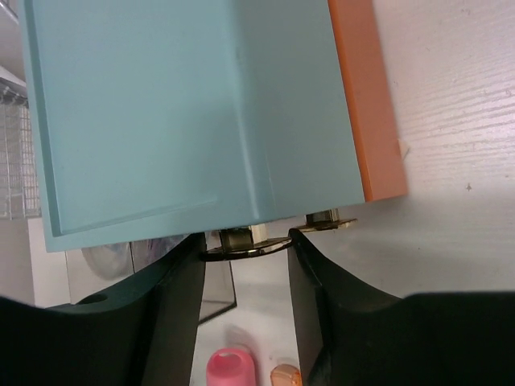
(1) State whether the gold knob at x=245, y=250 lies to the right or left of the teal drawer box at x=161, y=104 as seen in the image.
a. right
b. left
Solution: a. right
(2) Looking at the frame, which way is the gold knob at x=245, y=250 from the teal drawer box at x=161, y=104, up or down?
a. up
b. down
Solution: b. down
